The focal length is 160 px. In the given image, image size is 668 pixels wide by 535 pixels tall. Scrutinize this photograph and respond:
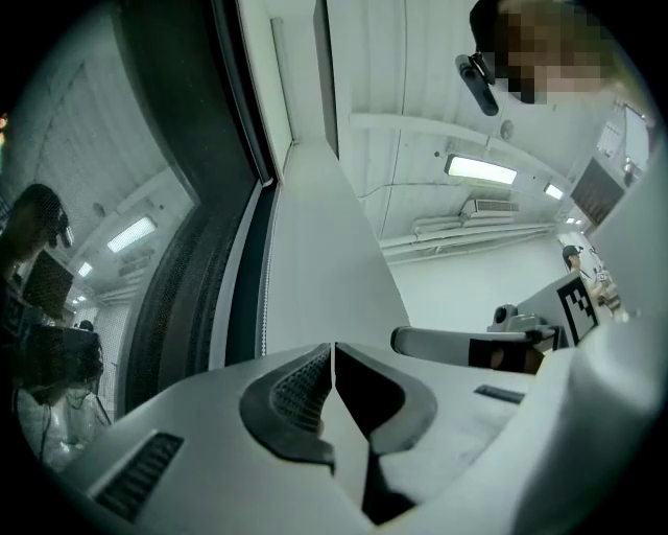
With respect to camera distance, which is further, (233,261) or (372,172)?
(372,172)

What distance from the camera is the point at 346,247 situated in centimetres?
32.9

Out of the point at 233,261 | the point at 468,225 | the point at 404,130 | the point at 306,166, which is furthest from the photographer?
the point at 468,225

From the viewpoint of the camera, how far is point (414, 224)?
2.014 meters

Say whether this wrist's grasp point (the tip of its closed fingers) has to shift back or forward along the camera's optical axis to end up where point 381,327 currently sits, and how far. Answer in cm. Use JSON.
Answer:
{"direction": "forward", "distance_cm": 12.4}

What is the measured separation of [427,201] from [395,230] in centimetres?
60.5

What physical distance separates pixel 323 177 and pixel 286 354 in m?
0.571

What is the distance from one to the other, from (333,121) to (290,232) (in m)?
1.156

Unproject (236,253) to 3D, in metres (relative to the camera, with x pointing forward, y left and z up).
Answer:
(0.260, 0.180, 0.024)

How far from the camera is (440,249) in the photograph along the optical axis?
216.8 centimetres

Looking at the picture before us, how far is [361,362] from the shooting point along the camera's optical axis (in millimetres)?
80

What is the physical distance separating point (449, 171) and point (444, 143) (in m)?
0.390

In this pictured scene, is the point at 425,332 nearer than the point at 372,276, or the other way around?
the point at 425,332

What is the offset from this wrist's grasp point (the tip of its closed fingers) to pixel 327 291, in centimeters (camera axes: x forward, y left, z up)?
(17.1, 2.2, 0.9)

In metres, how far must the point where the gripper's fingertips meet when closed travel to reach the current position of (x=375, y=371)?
0.041

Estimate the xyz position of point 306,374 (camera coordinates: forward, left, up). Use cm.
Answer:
(8.0, 1.6, -6.2)

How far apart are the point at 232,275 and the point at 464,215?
2.680m

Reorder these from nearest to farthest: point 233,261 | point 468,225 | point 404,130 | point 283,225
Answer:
point 233,261, point 283,225, point 404,130, point 468,225

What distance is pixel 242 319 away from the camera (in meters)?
0.221

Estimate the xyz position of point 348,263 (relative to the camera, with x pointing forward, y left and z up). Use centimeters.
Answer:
(30.6, -2.6, 0.5)

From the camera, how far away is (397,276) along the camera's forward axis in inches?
85.79

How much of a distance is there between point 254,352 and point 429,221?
2432 millimetres

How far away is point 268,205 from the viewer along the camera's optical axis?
1.241ft

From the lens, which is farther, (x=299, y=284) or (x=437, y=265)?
(x=437, y=265)

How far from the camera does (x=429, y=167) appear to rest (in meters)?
1.412

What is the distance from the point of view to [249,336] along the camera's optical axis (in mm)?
208

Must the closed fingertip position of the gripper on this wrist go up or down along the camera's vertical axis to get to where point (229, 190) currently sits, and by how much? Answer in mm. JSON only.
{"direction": "up", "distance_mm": 201}
